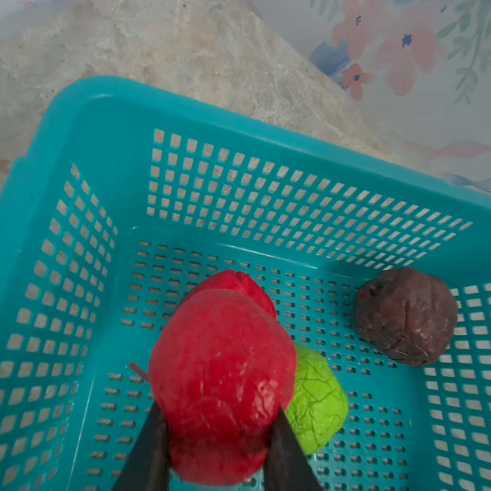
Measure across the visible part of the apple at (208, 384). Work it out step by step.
Real size ≈ 4.0 cm
Opposite edges: (150, 360), (276, 414)
Size in the image = √((276 − 150)² + (414 − 360)²) = 137 px
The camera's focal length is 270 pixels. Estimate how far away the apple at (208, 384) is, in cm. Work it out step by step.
Distance from the camera = focal length × real size ÷ size in the image = 270 × 4.0 ÷ 137 = 7.9 cm
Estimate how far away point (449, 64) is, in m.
0.338
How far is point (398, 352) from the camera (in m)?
0.226
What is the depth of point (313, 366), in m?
0.176
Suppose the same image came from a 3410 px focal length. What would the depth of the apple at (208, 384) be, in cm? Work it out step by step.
Distance from the camera = focal length × real size ÷ size in the image = 3410 × 4.0 ÷ 137 = 99.6 cm
